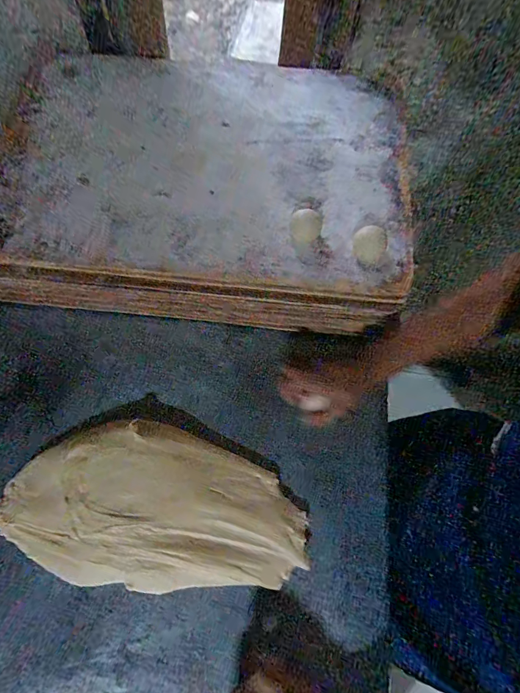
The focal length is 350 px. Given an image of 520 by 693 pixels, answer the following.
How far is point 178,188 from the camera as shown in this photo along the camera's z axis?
0.524 meters

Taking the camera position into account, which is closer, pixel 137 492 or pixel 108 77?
pixel 137 492

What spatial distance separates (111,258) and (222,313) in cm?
16.7

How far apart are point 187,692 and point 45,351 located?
1.574ft

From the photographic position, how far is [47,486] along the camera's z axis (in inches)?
15.70

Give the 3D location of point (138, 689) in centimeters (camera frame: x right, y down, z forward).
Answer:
(-13.3, 37.8, 34.1)

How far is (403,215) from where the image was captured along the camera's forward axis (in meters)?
0.517

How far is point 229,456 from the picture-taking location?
443mm

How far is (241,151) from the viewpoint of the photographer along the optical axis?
570mm

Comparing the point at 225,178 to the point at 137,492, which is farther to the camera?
the point at 225,178

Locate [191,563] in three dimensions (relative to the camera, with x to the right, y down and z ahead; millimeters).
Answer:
(-78, 246, 370)

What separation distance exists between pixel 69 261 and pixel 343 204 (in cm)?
38.5

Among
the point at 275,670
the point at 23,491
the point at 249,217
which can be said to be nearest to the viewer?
the point at 275,670

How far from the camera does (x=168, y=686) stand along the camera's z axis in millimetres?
343

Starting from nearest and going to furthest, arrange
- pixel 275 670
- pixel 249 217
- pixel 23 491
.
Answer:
pixel 275 670
pixel 23 491
pixel 249 217

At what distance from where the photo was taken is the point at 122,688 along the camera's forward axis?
13.36 inches

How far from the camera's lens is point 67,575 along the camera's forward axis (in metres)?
0.368

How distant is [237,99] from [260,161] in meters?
0.148

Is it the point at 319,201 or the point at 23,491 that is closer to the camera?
the point at 23,491

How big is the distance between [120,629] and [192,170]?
612 mm

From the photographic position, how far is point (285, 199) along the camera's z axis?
530 millimetres

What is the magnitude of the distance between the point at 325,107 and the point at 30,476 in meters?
0.703

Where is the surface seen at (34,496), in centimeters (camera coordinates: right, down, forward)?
(-27.8, 18.5, 39.4)
